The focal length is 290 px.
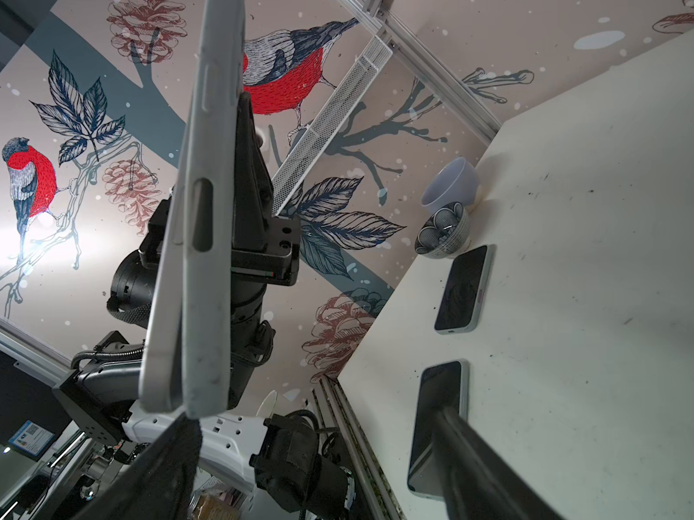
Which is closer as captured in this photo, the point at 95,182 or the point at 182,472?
the point at 182,472

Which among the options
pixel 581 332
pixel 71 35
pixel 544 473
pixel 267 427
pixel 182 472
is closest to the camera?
pixel 182 472

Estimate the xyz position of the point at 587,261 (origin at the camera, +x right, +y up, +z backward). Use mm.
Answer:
(268, -1, -360)

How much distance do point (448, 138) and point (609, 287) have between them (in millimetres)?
567

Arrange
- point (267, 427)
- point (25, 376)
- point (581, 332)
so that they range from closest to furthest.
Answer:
1. point (581, 332)
2. point (267, 427)
3. point (25, 376)

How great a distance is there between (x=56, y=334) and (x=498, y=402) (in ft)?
2.733

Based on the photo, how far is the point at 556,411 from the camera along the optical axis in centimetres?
29.6

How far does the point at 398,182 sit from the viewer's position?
767mm

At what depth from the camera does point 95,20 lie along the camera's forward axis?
57.0 centimetres

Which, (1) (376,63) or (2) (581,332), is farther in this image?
(1) (376,63)

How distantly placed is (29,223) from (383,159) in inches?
31.68

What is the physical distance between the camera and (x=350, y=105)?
654mm

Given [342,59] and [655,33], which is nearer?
[655,33]

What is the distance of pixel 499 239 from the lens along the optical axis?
1.656 feet

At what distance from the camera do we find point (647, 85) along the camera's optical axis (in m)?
0.447

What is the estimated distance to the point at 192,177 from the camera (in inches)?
3.33

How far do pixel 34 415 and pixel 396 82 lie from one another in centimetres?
115.7

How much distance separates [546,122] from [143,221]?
2.797 feet

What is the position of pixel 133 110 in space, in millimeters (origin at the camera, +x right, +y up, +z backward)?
(-471, 308, -599)

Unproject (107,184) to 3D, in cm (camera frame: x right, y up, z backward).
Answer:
(-52.5, 15.5, -59.4)

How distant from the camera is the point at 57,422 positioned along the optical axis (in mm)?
652

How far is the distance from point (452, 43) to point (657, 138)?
0.454 meters

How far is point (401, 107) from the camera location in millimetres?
756
